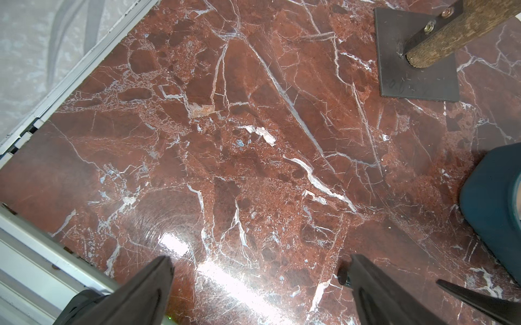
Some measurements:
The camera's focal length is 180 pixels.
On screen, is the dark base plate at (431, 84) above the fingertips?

Yes.

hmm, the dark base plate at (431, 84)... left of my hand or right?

Right.

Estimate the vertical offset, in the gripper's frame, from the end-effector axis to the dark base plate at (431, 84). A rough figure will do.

6 cm up.

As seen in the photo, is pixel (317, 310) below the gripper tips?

Yes.

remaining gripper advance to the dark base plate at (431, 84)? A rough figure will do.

25 cm.

